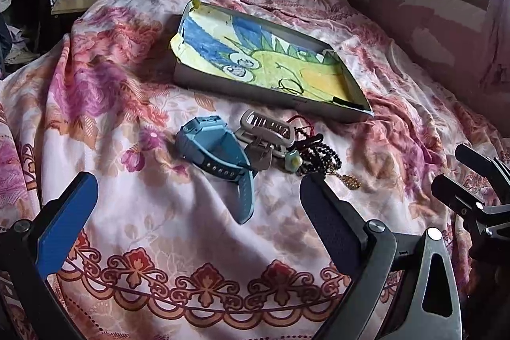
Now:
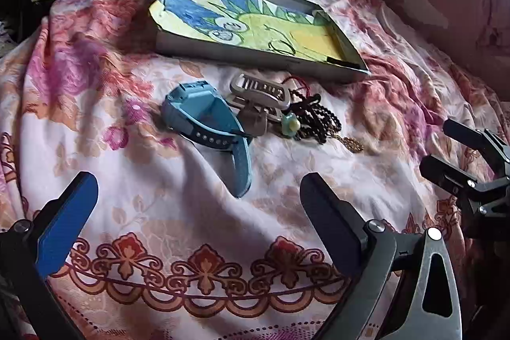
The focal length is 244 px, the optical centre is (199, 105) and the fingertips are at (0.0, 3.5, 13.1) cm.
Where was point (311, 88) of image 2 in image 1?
[316, 127]
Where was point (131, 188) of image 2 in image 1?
[144, 208]
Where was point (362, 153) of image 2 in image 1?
[358, 190]
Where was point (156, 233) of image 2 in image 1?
[163, 249]
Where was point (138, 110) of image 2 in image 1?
[155, 138]
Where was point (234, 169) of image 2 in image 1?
[238, 198]
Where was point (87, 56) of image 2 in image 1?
[108, 80]
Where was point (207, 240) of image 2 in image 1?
[210, 259]
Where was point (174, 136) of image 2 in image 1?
[186, 164]
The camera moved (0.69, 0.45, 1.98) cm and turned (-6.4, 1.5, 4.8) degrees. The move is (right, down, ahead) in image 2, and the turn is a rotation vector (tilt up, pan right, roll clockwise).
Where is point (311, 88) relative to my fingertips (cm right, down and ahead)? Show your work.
Match in image 1: (316, 127)
Lens distortion: too large to triangulate
Estimated depth ≈ 32.7 cm
Right of the camera ≈ 16.4 cm
Down from the camera ≈ -2.5 cm
From the fingertips = (right, down, depth) - fingertips = (16.4, -2.5, 32.7) - (0.0, 3.5, 13.1) = (16.4, -6.0, 19.6) cm
Between the fingers? no
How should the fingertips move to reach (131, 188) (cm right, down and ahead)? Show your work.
Match in image 1: (144, 208)
Lens distortion: small
Corrected for the turn = (144, 208) rotated by (6.4, -1.5, -4.8) degrees = (147, 182)
Disparity in x = 147 - 131 = 16 px
Pixels from centre = 147 - 199 = -52 px
Depth = (focal length × move right - pixels from centre × move ahead) / disparity = (244 × 0.69 - (-52) × 1.98) / 16 = (168.36 - (-102.96)) / 16 = 271.32 / 16 = 17.0 cm
Right of the camera ≈ -5.0 cm
Down from the camera ≈ 6.1 cm
From the fingertips = (right, down, depth) - fingertips = (-5.0, 6.1, 17.0) - (0.0, 3.5, 13.1) = (-5.0, 2.6, 3.9) cm
Between the fingers? no
